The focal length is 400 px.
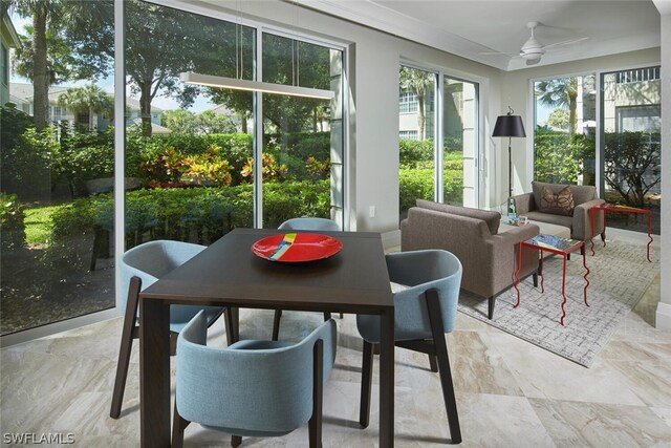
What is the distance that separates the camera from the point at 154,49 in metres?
3.21

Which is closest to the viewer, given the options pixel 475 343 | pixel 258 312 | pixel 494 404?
pixel 494 404

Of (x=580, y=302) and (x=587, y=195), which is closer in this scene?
(x=580, y=302)

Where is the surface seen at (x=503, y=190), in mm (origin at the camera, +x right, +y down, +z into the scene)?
(2958, -590, 7062)

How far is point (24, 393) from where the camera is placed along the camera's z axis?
211cm

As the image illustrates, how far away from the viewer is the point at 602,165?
6000mm

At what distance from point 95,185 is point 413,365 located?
8.50ft

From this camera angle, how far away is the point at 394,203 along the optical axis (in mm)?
5078

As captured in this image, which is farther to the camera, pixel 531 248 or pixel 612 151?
pixel 612 151

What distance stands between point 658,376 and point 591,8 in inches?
155

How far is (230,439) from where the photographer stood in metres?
1.76

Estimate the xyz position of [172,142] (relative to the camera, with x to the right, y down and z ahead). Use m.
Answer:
(-1.37, -0.69, 3.37)

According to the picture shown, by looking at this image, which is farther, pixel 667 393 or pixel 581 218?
pixel 581 218

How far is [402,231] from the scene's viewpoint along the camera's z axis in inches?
151

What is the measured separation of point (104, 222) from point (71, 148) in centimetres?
58

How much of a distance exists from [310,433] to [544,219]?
4.98 metres

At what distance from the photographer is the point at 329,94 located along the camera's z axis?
8.61 ft

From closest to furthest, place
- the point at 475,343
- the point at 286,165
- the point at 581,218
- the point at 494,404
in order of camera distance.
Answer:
the point at 494,404, the point at 475,343, the point at 286,165, the point at 581,218

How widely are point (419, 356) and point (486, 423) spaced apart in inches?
26.4

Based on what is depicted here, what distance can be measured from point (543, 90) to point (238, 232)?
19.9ft

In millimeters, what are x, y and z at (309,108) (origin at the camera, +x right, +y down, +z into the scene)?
(-274, -1232, 4293)

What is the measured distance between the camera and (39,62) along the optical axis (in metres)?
2.73

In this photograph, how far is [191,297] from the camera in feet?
4.75
